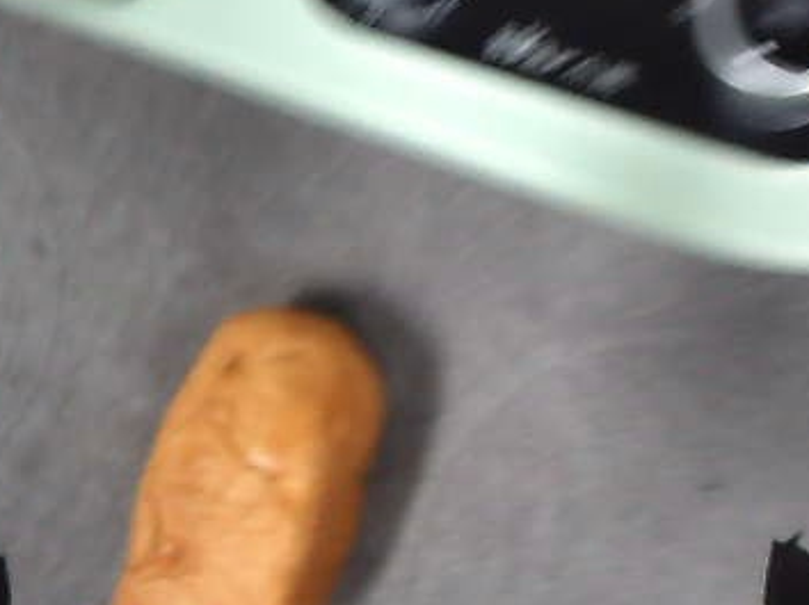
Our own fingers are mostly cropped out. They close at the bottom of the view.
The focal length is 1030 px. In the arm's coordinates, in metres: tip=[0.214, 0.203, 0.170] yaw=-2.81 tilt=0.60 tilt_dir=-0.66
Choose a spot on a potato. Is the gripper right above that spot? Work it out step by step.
Potato: at (247, 498)
Going straight down, the gripper lands at: (589, 521)
Error right in the picture ≈ -0.070 m
Error up in the picture ≈ 0.005 m
Picture right, in the arm's axes = (cos(yaw), sin(yaw)) = (cos(-2.81), sin(-2.81)) = (-0.946, -0.326)
Picture up, in the arm's axes = (-sin(yaw), cos(yaw)) = (0.326, -0.946)
Move = error right × picture right + error up × picture up = -0.070 × (-0.946, -0.326) + 0.005 × (0.326, -0.946) = (0.068, 0.018) m
New position = tip + move = (0.214, 0.203) + (0.068, 0.018) = (0.282, 0.221) m
Distance to move = √(0.068² + 0.018²) = 0.070 m
Lined up (within 0.02 m)? 0.070 ≥ 0.02, so no
